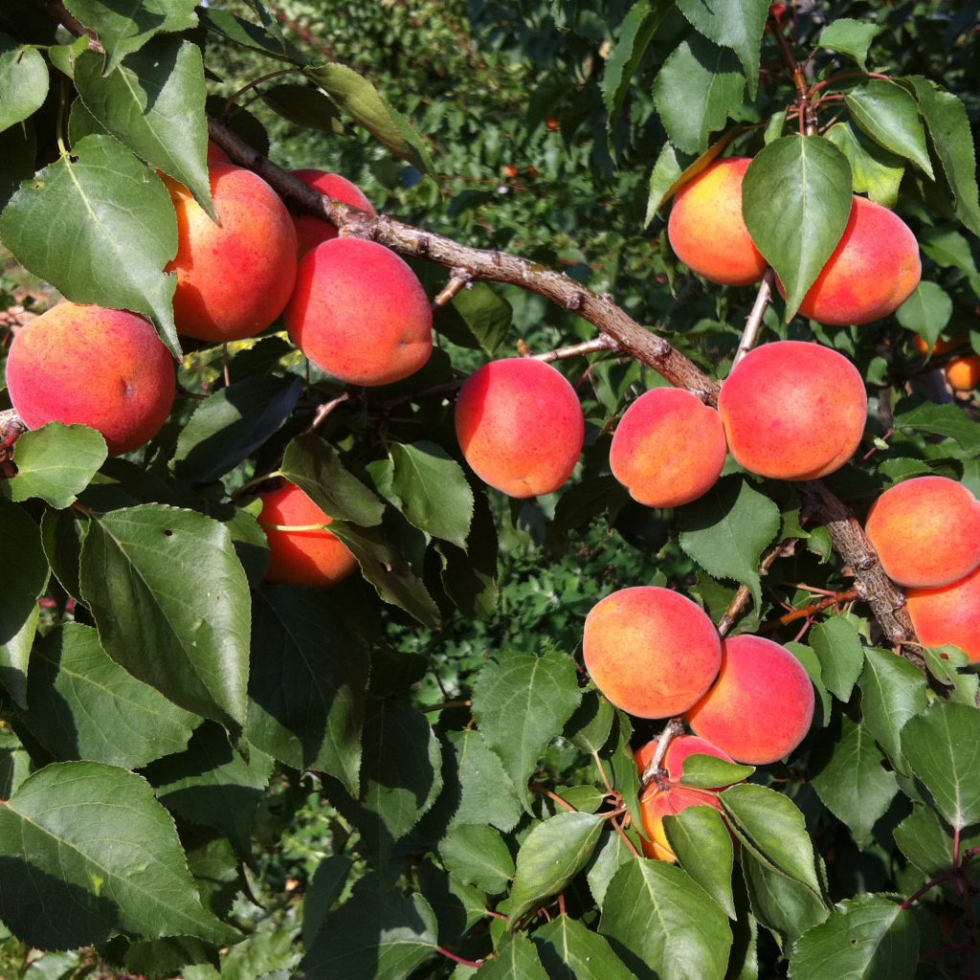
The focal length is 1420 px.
the apricot located at column 232, row 257 depth value (metres) = 0.413
the green leaf located at column 171, row 606 z-depth (metres) = 0.398
farthest of the point at column 77, row 553 and the point at column 954, row 527 = point at column 954, row 527
